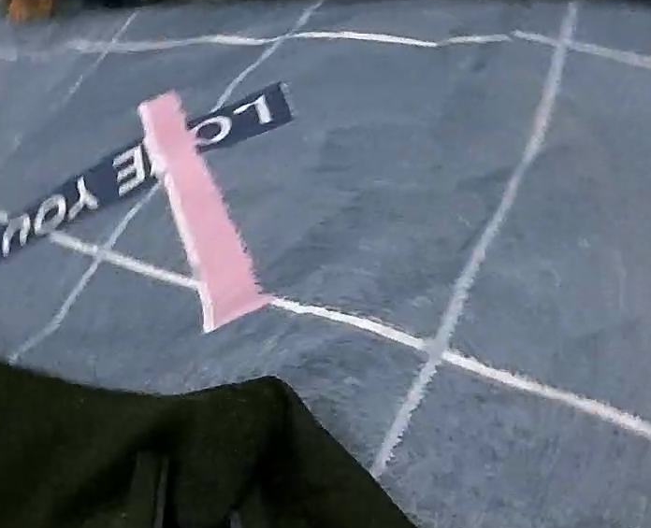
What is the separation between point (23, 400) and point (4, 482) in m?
0.03

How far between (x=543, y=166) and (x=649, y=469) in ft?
0.28

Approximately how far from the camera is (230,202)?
185mm

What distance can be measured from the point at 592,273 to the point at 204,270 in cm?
10.9

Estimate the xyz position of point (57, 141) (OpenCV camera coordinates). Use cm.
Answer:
(-12.7, -6.2, 25.5)

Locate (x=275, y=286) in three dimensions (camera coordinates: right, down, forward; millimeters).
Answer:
(-14, 6, 158)

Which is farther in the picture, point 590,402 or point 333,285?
point 333,285

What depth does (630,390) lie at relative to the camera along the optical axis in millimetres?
111

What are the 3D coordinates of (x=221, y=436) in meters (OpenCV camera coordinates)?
(-0.020, 0.034, 0.109)

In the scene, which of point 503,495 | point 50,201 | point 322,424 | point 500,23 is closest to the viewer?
point 503,495

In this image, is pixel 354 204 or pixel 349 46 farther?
pixel 349 46

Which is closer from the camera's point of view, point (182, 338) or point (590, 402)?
point (590, 402)

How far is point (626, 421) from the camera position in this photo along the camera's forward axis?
0.353 feet

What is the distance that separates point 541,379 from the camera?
119mm

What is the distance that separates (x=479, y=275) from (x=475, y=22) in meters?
0.12

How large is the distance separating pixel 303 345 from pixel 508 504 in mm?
64

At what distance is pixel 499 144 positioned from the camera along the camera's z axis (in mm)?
164

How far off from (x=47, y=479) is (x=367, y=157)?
13.0 cm

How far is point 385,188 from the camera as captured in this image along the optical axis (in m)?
0.17

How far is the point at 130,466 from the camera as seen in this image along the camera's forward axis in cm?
11.2

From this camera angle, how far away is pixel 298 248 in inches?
6.44

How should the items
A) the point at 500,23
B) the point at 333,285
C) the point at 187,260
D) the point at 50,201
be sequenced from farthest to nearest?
the point at 50,201, the point at 500,23, the point at 187,260, the point at 333,285

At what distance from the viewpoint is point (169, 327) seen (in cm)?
16.1
